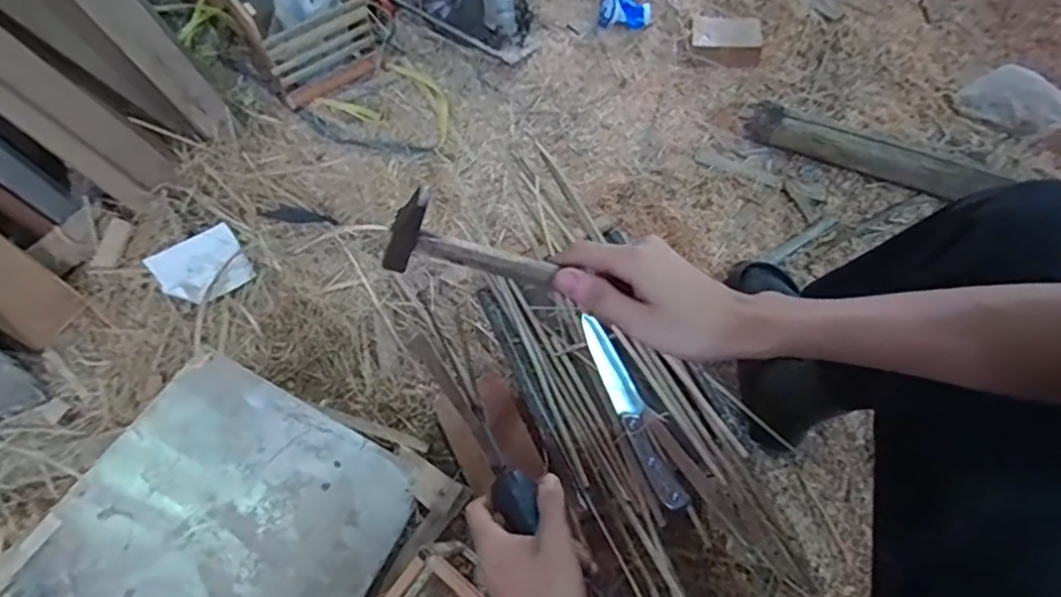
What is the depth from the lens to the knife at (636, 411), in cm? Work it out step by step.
Opposite edges: (589, 315), (678, 510)
Physical span across the line of sight: about 20.8 cm
Span in the image = sqrt((678 - 589)^2 + (510 - 315)^2) = 214 px
Focal length: about 620 px
Depth = focal length * physical span / span in the image = 620 * 20.8 / 214 = 60.3 cm
